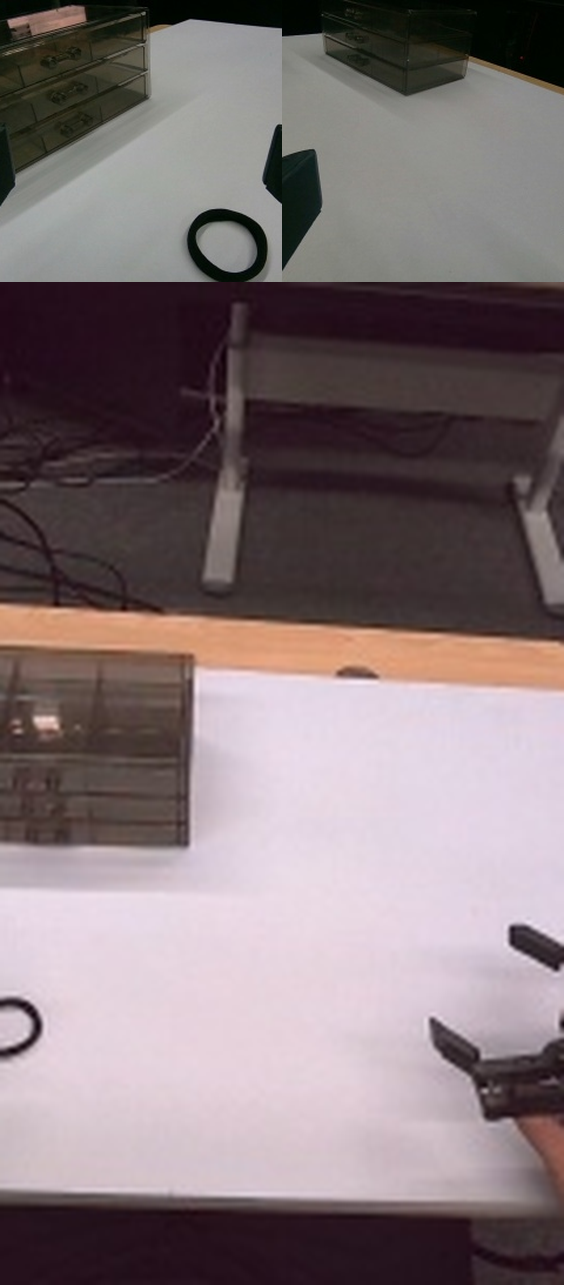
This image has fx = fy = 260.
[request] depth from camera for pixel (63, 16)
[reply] The range from the camera to pixel (63, 16) is 324 mm.
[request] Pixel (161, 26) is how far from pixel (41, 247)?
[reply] A string stretched from pixel (41, 247) to pixel (161, 26) would measure 713 mm.
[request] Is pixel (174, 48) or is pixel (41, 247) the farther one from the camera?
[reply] Between pixel (41, 247) and pixel (174, 48), the one that lies farther from the camera is pixel (174, 48).
